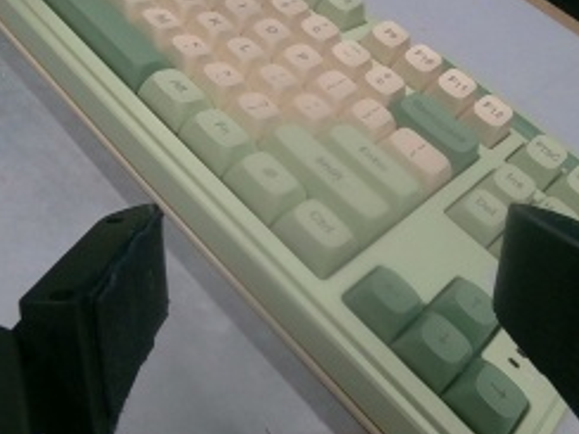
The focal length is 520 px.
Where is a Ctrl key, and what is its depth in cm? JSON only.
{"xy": [312, 228], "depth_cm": 15.4}
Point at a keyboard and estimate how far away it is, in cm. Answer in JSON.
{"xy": [328, 152], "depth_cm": 17.7}
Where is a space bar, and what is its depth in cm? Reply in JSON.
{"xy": [122, 46], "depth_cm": 18.4}
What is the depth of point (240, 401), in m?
0.145
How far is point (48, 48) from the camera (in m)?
0.189
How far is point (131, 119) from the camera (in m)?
0.175
